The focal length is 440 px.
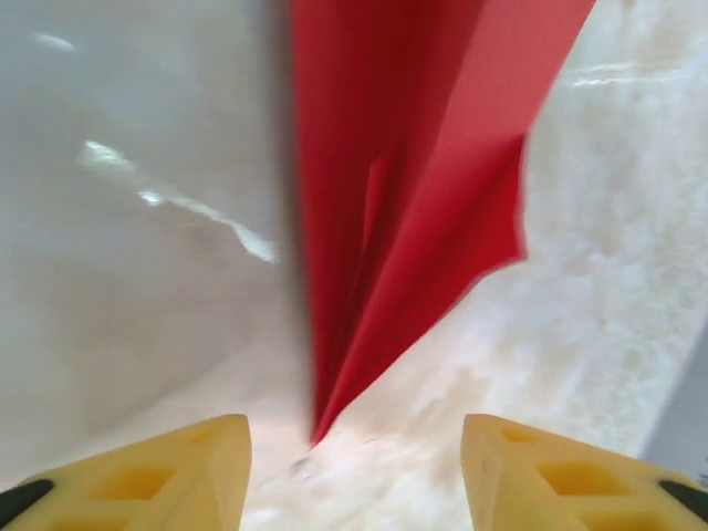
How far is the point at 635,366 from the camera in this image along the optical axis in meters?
0.330

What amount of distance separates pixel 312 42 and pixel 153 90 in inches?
1.41

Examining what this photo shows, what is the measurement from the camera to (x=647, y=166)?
22.9 centimetres

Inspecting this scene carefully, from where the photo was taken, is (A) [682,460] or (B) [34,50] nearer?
(B) [34,50]

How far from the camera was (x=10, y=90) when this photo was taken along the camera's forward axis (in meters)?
0.069

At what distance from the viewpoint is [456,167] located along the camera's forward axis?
13.0 centimetres

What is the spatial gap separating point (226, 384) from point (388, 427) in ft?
0.235

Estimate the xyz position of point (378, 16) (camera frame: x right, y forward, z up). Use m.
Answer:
(0.006, 0.101, 0.059)

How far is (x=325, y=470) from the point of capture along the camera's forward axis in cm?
14.5

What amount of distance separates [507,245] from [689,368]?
500mm

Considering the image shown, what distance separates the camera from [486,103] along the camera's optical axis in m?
0.128

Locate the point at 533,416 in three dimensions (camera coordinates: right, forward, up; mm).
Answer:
(99, 238, -80)

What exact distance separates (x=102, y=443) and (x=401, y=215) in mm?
91

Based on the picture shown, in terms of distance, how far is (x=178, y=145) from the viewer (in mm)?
87

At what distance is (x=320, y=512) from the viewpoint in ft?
0.490

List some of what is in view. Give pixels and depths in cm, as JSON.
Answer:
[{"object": "plane", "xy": [409, 188], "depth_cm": 12.1}]

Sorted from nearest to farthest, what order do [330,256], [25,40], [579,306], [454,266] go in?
[25,40] < [330,256] < [454,266] < [579,306]

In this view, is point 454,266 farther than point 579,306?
No
